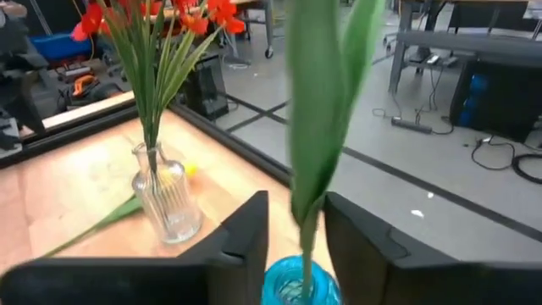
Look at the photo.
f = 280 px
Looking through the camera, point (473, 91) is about 73.2 inches away.
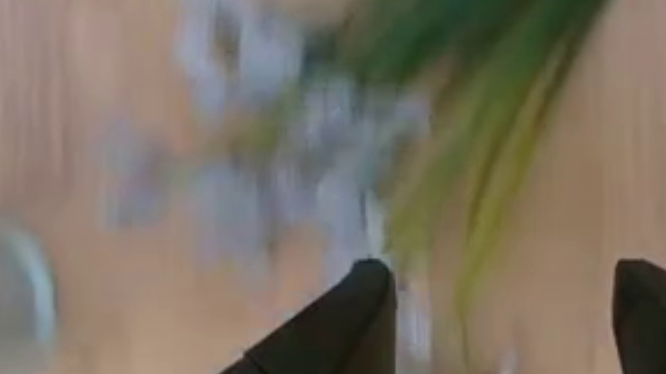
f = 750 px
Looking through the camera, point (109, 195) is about 9.3 inches away.
